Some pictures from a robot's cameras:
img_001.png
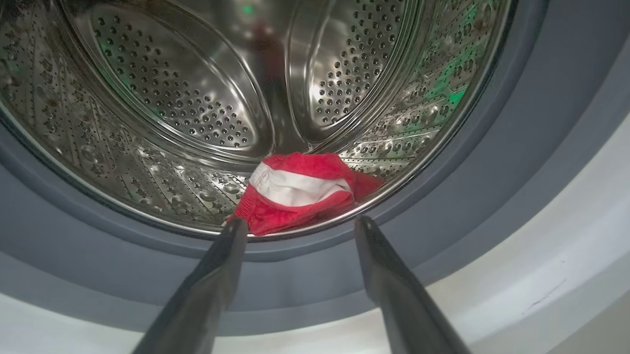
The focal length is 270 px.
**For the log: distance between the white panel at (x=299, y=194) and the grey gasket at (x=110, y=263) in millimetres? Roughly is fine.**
146 mm

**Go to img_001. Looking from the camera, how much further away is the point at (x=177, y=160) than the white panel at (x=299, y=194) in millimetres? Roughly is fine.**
198 mm

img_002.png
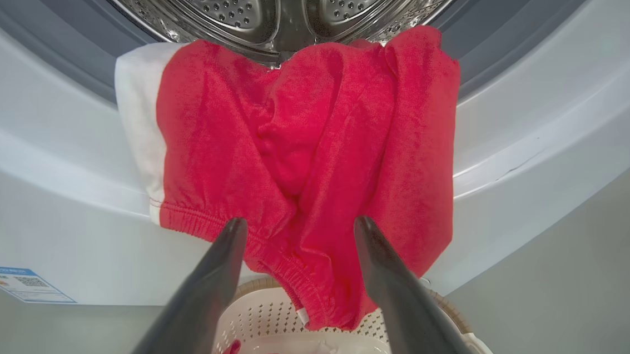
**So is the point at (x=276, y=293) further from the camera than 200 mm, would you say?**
Yep

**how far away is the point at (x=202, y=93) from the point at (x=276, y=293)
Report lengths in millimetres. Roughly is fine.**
249 mm

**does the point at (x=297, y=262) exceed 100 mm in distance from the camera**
Yep

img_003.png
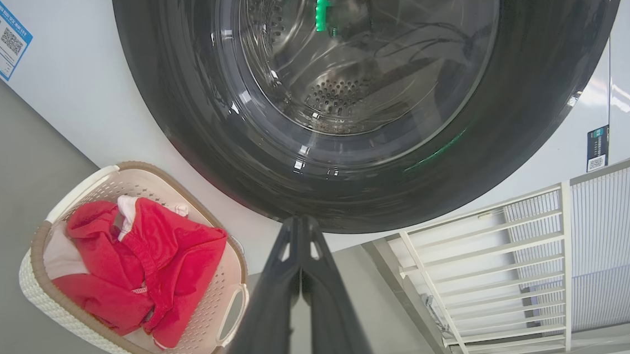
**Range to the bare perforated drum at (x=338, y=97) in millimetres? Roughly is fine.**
400 mm

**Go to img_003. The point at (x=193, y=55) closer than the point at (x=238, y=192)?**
Yep

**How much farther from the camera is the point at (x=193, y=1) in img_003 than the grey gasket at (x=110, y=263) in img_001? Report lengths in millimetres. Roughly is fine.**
135 mm

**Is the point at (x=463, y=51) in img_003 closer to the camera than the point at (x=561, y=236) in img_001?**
Nope

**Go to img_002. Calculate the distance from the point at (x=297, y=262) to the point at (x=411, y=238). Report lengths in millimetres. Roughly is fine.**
84 mm

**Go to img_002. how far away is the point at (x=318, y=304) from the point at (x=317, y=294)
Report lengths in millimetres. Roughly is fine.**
10 mm

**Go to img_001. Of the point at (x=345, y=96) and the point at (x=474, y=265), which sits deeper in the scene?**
The point at (x=345, y=96)

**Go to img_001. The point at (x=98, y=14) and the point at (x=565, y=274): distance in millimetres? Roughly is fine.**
618 mm

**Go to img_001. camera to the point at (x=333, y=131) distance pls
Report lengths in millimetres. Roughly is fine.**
525 mm

